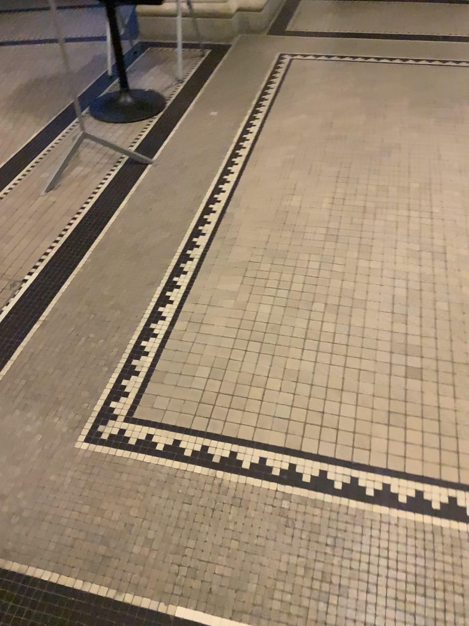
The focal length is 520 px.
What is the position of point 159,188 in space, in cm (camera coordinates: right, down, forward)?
(-34, -53, 232)

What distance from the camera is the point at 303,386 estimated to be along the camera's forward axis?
1.50 meters

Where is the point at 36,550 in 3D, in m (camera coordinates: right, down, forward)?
(-0.46, 0.57, 1.20)

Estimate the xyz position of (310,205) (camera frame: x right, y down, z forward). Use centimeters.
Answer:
(32, -42, 217)

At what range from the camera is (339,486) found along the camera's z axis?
4.21 feet

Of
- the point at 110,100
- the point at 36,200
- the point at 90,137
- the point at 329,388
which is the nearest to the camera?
the point at 329,388

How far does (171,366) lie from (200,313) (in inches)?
9.6

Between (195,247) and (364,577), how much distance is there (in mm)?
1271

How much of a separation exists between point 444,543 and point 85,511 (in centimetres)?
85

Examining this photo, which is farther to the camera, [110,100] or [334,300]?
[110,100]

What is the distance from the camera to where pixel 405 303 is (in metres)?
1.73

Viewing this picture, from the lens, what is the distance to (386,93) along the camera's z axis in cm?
296

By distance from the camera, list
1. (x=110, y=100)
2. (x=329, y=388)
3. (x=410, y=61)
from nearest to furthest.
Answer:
(x=329, y=388)
(x=110, y=100)
(x=410, y=61)

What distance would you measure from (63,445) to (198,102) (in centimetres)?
221

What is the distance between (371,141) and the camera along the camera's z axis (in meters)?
2.55

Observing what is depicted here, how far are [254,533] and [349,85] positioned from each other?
2.67 m

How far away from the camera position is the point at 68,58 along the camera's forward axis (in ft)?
11.6

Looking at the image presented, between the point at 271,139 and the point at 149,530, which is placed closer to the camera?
the point at 149,530

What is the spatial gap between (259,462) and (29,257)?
4.01 ft

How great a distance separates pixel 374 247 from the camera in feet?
6.42

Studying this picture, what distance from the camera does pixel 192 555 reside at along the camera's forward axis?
1178 mm

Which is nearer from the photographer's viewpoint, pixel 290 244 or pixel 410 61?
pixel 290 244

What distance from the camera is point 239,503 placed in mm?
1258
